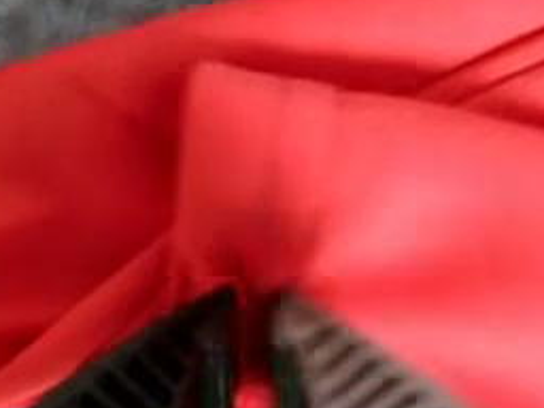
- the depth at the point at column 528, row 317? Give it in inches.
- 4.7 in
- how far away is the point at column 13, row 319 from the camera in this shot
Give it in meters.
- 0.126 m
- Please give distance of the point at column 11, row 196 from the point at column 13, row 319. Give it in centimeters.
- 1.6 cm
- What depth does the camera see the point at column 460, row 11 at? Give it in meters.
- 0.122 m
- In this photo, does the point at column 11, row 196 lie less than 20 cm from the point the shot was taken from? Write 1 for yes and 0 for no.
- 1
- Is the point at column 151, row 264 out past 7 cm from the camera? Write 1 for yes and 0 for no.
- 1
